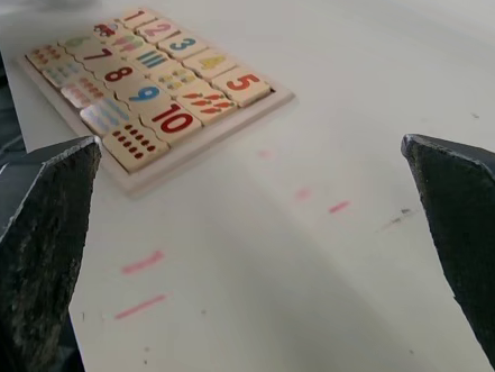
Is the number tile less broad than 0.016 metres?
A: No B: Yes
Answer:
A
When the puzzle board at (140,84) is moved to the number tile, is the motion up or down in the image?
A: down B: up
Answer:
A
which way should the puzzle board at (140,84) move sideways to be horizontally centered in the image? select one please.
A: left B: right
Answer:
B
